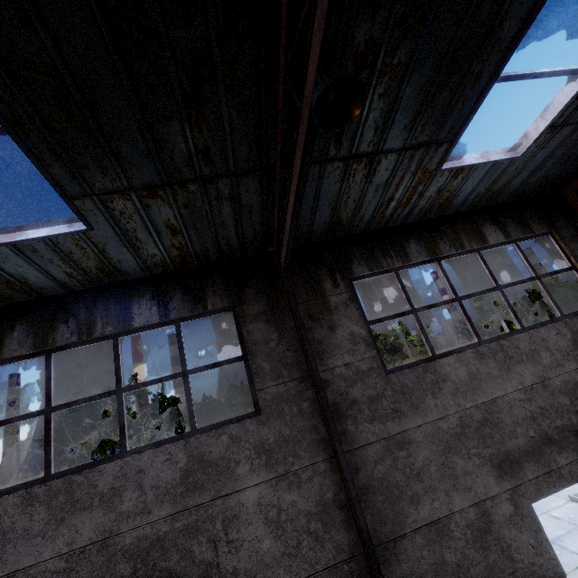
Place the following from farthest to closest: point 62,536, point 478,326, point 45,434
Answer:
point 478,326
point 45,434
point 62,536

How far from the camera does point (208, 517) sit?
4.38 metres

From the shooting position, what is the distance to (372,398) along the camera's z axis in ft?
17.3

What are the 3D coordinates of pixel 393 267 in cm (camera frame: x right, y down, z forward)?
(232, -47, 644)

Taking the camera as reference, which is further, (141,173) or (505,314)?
(505,314)

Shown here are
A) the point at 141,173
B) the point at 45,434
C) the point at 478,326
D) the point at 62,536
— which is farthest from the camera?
the point at 478,326

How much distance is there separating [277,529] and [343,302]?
3.93 metres

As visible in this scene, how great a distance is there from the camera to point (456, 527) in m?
4.63

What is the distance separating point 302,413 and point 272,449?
0.75 metres

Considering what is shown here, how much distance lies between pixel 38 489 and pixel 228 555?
299 cm

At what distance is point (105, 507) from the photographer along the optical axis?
431cm

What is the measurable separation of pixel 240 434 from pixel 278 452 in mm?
696

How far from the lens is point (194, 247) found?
5.43m

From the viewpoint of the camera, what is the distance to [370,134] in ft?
14.3

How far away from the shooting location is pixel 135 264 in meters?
5.34

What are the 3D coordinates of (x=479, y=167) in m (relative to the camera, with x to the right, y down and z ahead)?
(3.84, -2.45, 5.83)

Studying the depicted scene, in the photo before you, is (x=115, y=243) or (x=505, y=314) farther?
(x=505, y=314)

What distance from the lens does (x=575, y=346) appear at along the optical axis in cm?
606

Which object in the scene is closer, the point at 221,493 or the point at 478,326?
the point at 221,493

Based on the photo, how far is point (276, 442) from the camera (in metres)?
4.85

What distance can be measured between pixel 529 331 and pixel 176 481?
732cm

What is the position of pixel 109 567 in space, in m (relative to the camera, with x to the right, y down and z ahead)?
(-2.52, 3.91, 4.06)

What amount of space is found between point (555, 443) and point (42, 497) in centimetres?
858
